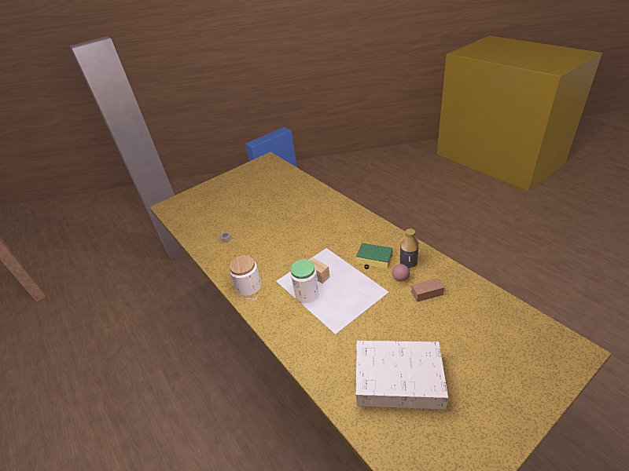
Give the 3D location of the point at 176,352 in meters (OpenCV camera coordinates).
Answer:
(-0.790, 0.673, 2.295)

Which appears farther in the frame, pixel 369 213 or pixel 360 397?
pixel 369 213

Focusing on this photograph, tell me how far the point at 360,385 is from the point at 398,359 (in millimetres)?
122

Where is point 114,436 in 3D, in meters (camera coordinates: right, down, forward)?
(-0.979, 0.983, 1.961)

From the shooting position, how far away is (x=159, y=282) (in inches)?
108.60

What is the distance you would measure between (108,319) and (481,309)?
2275 mm

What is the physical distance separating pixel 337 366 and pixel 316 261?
37.4 cm

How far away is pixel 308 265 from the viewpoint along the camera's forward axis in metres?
1.236

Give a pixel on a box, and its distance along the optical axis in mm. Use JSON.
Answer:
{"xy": [427, 290], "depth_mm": 1228}

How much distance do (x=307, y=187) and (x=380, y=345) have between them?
36.15 inches

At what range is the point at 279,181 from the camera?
186.7 cm

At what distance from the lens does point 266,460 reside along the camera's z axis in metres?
1.798

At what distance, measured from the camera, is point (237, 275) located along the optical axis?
128.1cm

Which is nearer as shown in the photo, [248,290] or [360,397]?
[360,397]

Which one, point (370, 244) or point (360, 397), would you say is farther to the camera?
point (370, 244)

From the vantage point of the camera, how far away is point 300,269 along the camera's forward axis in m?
1.227

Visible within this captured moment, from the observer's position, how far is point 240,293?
1.338 metres

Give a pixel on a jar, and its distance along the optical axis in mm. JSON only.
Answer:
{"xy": [244, 275], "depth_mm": 1280}

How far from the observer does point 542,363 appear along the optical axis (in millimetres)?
1044

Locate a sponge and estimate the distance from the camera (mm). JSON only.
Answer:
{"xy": [374, 255], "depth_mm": 1370}
